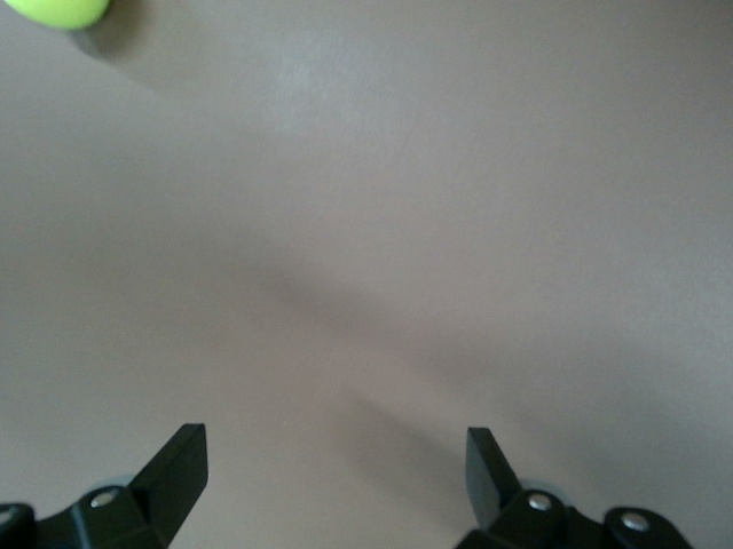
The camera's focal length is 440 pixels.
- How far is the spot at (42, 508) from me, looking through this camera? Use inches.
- Roughly 13.8in
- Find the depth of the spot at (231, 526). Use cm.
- Roughly 31.3cm
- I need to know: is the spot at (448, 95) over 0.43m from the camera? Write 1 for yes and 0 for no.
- 0
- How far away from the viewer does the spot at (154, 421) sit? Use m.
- Roughly 0.318m
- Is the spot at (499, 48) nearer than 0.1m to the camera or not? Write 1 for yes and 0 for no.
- 0
